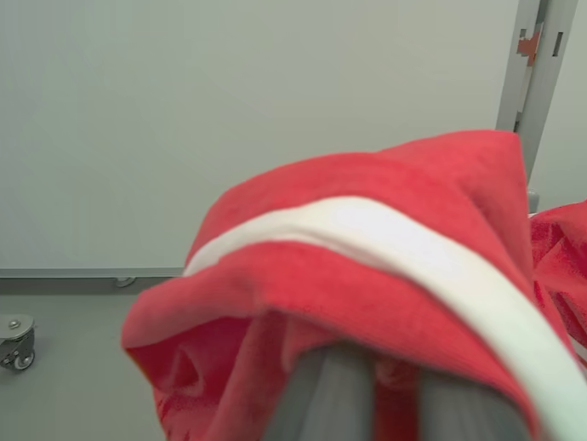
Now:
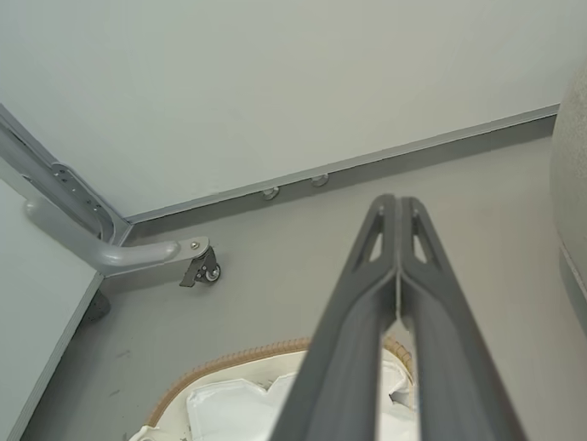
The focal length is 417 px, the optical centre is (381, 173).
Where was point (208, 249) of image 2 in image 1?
[28, 332]
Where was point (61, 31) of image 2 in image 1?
out of view
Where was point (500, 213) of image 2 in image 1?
hidden
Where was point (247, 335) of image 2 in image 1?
out of view
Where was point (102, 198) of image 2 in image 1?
out of view
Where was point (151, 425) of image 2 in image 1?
out of view
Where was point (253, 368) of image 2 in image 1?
out of view
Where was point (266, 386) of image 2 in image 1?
out of view
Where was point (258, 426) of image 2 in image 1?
out of view
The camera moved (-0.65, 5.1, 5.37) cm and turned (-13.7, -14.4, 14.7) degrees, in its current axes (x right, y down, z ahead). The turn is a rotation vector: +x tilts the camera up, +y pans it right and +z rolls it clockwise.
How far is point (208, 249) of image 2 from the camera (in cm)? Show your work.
Same point in image 1: (28, 332)
Lens distortion: too large to triangulate
Estimated depth ≈ 72.3 cm
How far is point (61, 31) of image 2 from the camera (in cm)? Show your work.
Same point in image 1: out of view, so can't triangulate
Estimated depth ≈ 58.2 cm
